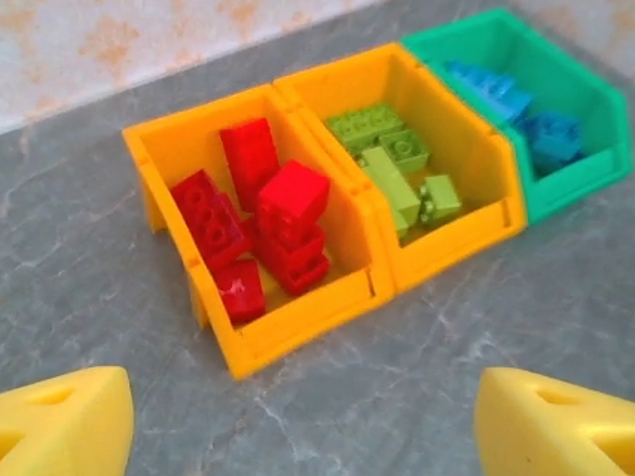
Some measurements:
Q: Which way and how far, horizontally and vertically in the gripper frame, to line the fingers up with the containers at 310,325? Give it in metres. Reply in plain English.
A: The sideways and vertical offset from the gripper's axis to the containers at 310,325 is 0.005 metres right and 0.170 metres down.
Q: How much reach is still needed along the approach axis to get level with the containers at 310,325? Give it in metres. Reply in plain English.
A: The gripper's remaining advance to be level with the containers at 310,325 is 0.221 metres.
